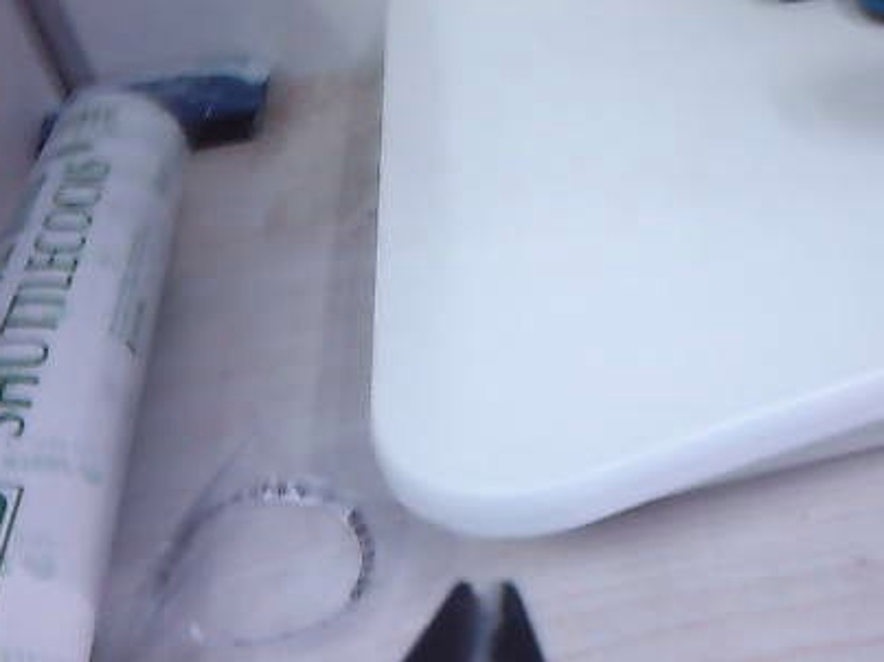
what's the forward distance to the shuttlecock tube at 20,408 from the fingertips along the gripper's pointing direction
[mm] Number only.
178

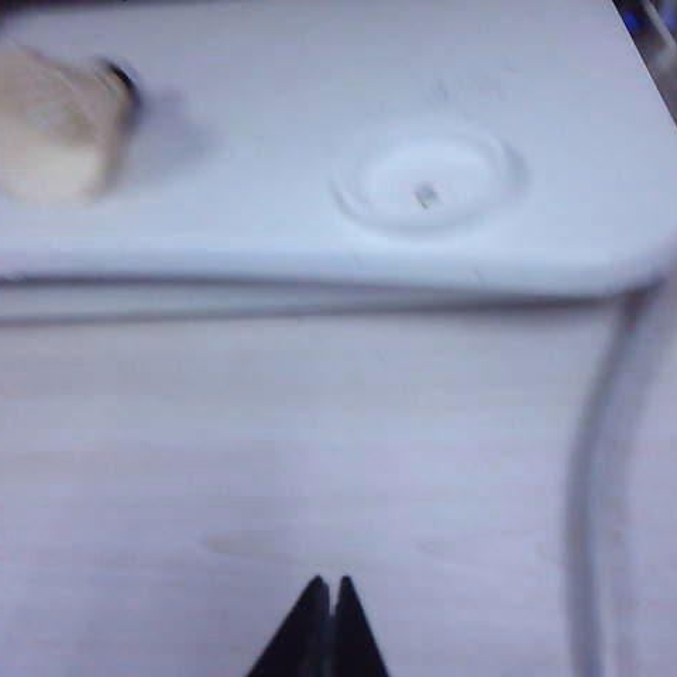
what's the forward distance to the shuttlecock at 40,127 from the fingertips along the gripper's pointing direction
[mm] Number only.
226

